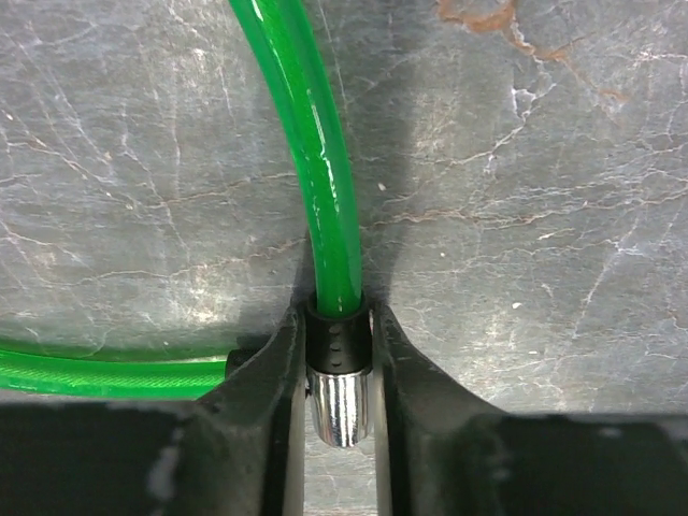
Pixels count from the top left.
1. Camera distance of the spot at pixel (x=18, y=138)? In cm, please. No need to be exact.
~11 cm.
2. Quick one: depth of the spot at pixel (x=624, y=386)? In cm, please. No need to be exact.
~18 cm.
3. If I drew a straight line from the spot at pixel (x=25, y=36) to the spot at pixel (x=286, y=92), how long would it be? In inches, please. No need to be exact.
~2 in.
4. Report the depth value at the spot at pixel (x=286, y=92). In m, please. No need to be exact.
~0.10 m.
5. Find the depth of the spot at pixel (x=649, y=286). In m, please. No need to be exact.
~0.14 m.
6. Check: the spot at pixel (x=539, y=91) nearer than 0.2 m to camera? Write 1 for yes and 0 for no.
1
